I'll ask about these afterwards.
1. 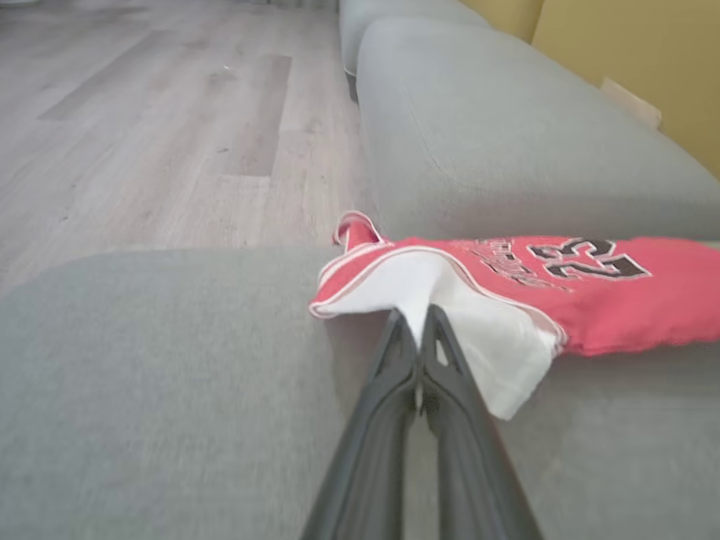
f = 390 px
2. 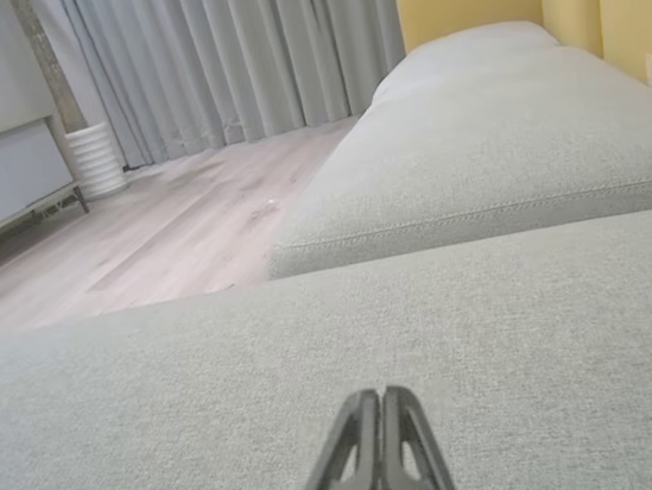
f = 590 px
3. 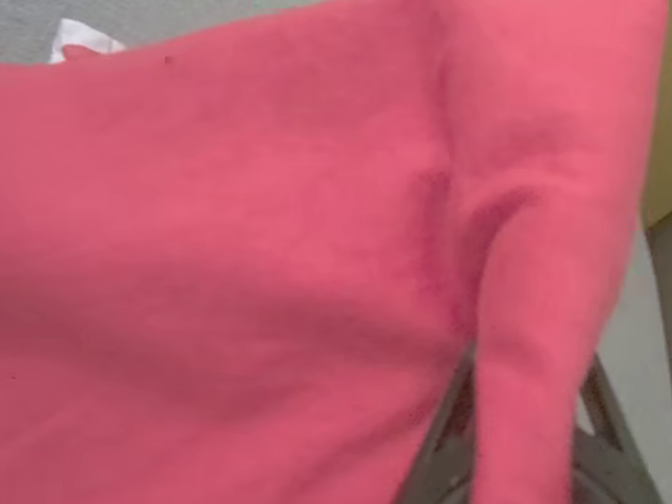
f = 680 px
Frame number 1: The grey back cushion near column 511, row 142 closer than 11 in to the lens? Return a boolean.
false
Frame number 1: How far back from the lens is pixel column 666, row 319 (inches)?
approx. 8.0 in
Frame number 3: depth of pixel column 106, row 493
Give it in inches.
approx. 4.8 in
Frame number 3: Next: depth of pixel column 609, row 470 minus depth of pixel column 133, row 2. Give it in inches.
approx. -9.2 in
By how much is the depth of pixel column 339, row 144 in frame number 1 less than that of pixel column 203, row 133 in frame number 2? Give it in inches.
112.2 in
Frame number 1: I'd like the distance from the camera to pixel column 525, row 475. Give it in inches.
approx. 7.1 in
